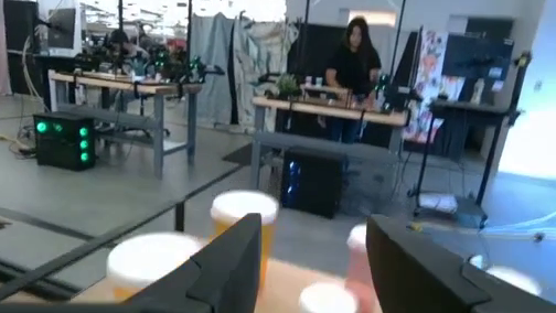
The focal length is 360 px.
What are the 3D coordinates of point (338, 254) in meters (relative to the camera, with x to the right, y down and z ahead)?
(0.380, 0.614, 2.209)

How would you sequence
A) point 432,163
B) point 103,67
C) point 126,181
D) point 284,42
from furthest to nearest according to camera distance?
point 284,42 → point 432,163 → point 103,67 → point 126,181

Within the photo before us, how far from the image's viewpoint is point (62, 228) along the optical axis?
7.329 ft

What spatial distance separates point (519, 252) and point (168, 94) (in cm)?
315.9

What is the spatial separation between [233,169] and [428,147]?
1983mm

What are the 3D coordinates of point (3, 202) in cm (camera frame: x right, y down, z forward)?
(-195.7, 32.8, 251.8)

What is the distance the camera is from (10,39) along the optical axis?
183.29 inches

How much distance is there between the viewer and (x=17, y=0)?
4.507m

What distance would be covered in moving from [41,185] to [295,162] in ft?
6.799

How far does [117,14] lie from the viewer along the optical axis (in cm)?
412.9

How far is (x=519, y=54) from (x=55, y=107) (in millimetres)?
4258

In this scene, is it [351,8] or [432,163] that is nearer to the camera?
[351,8]

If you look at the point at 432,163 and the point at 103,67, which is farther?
the point at 432,163

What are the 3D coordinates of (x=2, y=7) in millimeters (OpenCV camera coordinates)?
(-3626, -1970, 4721)

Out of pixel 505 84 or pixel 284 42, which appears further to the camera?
pixel 284 42

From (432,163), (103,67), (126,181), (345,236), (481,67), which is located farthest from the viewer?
(432,163)

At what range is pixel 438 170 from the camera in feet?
13.091

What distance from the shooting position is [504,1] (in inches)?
169.99

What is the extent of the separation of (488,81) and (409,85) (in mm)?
620

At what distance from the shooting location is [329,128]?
10.857 feet

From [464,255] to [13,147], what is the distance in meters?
4.233

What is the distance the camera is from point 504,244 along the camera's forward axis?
253.0cm

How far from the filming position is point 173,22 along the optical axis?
4118mm
